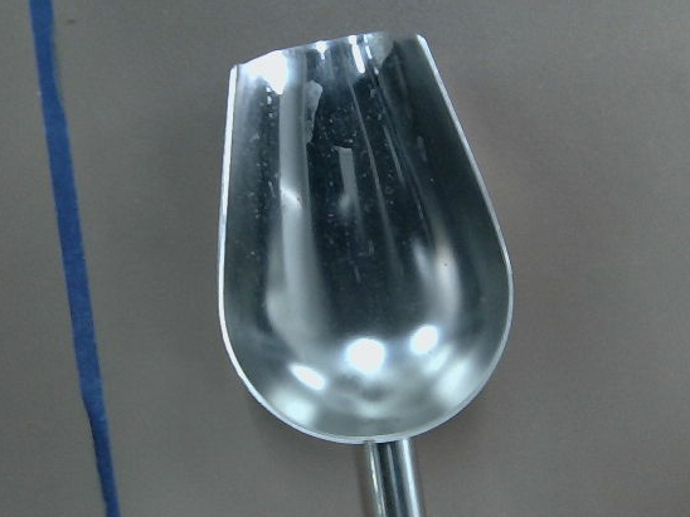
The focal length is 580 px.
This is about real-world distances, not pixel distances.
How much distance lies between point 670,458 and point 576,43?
6.72 inches

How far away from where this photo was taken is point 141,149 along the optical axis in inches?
9.39

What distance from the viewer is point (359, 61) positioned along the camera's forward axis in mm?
219

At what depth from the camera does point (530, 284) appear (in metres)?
0.235

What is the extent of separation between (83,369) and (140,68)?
12.8cm

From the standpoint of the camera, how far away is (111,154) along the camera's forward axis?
9.41 inches

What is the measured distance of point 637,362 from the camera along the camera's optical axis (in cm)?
23.5

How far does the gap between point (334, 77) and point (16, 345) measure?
0.175 metres

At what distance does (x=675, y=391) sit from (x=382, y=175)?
147 mm

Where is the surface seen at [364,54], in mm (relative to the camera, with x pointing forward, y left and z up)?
(219, -7, 76)

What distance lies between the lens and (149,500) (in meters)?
0.247

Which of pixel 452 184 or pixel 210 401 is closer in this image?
pixel 452 184

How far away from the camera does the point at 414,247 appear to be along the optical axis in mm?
218

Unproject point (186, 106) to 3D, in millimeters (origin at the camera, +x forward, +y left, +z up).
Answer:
(237, 64, 62)

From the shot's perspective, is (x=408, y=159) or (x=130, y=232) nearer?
(x=408, y=159)

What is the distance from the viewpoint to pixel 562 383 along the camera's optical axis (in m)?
0.237

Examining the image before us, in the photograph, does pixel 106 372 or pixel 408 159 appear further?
pixel 106 372

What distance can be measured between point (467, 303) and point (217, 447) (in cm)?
12.2

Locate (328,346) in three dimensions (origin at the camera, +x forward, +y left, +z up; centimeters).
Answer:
(21.6, 0.6, -3.3)

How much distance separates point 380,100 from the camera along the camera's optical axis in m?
0.219

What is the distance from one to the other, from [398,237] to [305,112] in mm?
59
